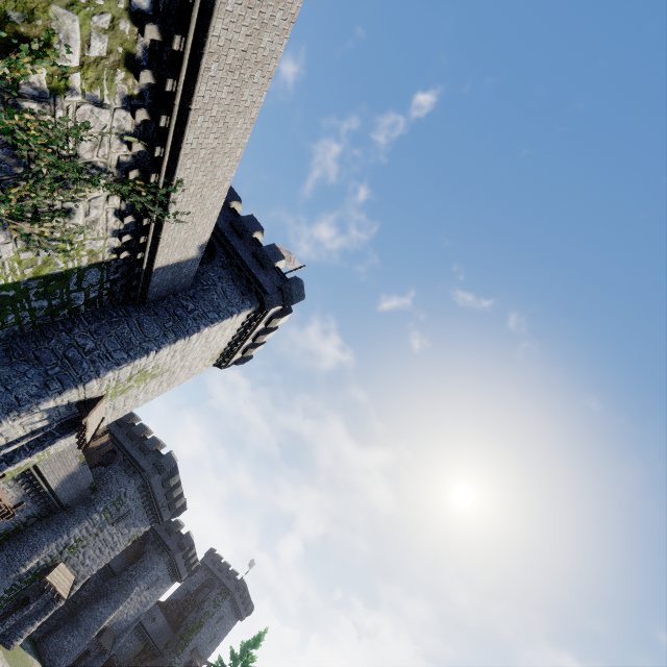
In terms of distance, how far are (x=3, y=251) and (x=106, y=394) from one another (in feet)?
28.8

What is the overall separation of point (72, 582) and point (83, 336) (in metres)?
33.1

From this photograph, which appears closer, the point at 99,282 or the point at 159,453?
the point at 99,282

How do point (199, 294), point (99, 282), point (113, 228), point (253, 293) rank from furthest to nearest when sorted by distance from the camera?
point (253, 293), point (199, 294), point (99, 282), point (113, 228)

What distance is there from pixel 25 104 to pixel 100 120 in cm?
154

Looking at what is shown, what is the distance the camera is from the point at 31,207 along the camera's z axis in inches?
352

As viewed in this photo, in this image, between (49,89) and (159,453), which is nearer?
(49,89)

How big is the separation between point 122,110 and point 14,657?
151ft

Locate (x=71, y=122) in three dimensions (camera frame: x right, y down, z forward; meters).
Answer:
(-6.37, -5.13, 8.11)

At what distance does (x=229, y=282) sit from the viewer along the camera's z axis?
20.2m

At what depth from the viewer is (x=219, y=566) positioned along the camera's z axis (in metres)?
68.6

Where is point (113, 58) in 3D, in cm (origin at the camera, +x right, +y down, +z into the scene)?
(-499, -622, 755)

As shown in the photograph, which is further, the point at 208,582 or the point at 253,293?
the point at 208,582

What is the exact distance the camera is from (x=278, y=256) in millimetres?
22016

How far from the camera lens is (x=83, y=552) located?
106 ft

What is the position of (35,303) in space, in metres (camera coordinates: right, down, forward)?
(-11.25, -1.12, 12.61)

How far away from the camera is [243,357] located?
29.2 metres

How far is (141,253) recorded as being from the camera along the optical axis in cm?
1351

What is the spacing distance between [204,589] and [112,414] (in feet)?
234

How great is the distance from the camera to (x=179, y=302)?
17859mm

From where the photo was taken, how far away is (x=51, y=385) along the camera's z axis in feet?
43.7

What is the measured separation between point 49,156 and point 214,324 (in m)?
11.2

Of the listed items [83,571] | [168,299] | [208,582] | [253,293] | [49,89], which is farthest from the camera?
[208,582]
